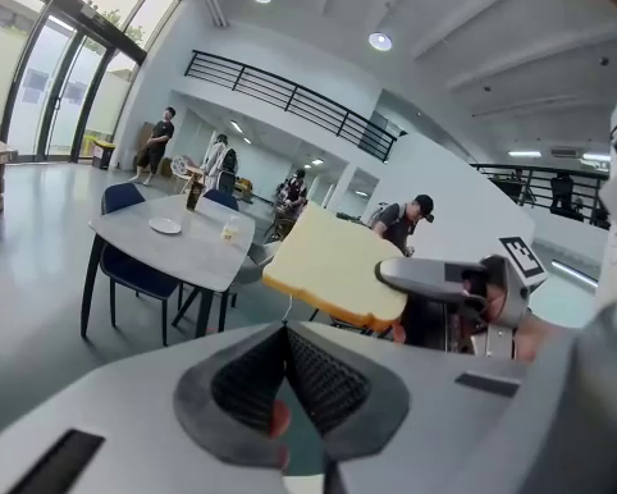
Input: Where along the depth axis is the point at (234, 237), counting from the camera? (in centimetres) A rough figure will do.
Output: It's about 107 centimetres away.
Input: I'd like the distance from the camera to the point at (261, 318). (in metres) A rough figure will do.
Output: Its depth is about 1.64 metres.
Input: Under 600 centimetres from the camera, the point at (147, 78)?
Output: yes
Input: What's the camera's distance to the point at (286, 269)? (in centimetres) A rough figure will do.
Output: Roughly 18 centimetres.
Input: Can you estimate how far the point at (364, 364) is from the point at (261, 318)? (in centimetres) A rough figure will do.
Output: Around 173 centimetres.
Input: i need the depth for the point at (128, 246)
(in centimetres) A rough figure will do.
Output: The camera is 50 centimetres from the point at (128, 246).
